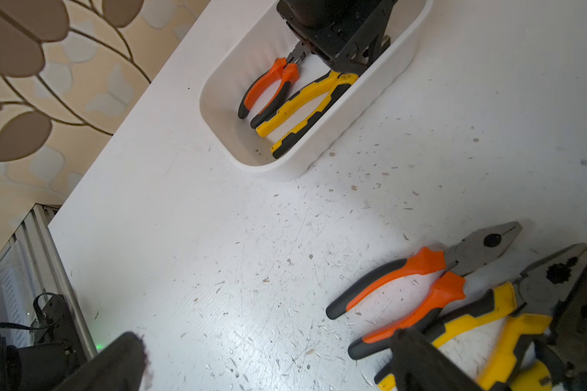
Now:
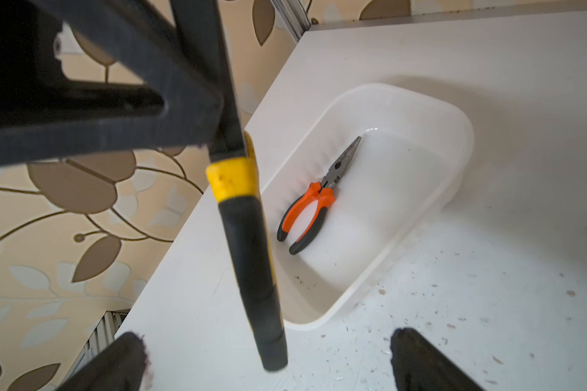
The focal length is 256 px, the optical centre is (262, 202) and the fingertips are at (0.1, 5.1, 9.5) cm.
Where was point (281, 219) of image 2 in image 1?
[243, 96]
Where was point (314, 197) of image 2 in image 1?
[279, 73]
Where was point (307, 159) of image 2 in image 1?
[275, 31]
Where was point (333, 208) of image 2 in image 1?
[296, 86]
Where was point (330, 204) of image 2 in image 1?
[294, 80]
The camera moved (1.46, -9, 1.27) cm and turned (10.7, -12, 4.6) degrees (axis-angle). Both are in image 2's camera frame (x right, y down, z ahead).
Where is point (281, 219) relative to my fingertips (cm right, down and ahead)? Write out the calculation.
Match in image 1: (243, 96)
Lens distortion: small, but non-square pixels can throw off triangulation
Estimated depth ≈ 35.7 cm
Right of the camera = (x - centre x) · depth / focal length = (281 - 262) · 35.7 / 256 = 2.6 cm
Down from the camera = (y - centre y) · depth / focal length = (219 - 202) · 35.7 / 256 = 2.4 cm
From the fingertips = (right, down, depth) - fingertips = (2.6, 2.4, 35.7) - (0.1, 5.1, 9.5) = (2.5, -2.7, 26.2) cm
Between the fingers? no
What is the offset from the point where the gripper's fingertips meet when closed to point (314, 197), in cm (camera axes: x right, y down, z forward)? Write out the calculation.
Match in image 1: (279, 73)
Lens distortion: small, but non-square pixels can throw off triangulation
Estimated depth ≈ 33.5 cm
Right of the camera = (x - centre x) · depth / focal length = (314 - 262) · 33.5 / 256 = 6.8 cm
Down from the camera = (y - centre y) · depth / focal length = (197 - 202) · 33.5 / 256 = -0.7 cm
From the fingertips = (right, down, depth) - fingertips = (6.8, -0.7, 33.5) - (0.1, 5.1, 9.5) = (6.7, -5.8, 24.0) cm
Between the fingers? no
